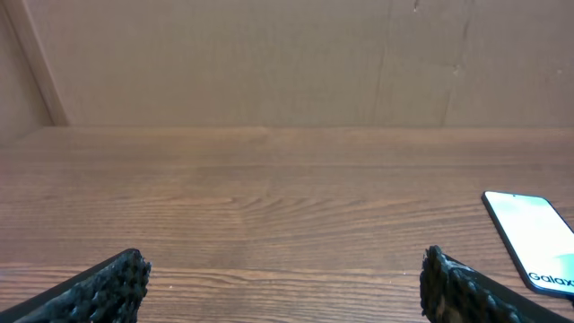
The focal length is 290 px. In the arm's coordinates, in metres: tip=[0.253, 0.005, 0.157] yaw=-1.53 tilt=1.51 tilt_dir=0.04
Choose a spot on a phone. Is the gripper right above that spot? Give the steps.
Phone: at (534, 231)
Spot straight below the gripper: below the image
Offset right in the image ≈ 0.284 m
Offset up in the image ≈ 0.182 m
Image right, in the arm's axes = (cos(yaw), sin(yaw)) = (cos(-1.53), sin(-1.53)) = (0.041, -0.999)
Image up, in the arm's axes = (-sin(yaw), cos(yaw)) = (0.999, 0.041)
Move = offset right × image right + offset up × image up = 0.284 × (0.041, -0.999) + 0.182 × (0.999, 0.041) = (0.193, -0.276) m
Target = tip + move = (0.253, 0.005) + (0.193, -0.276) = (0.446, -0.271) m
Length of the move = √(0.193² + (-0.276)²) = 0.337 m
Lined up (within 0.02 m)? 0.337 ≥ 0.02, so no
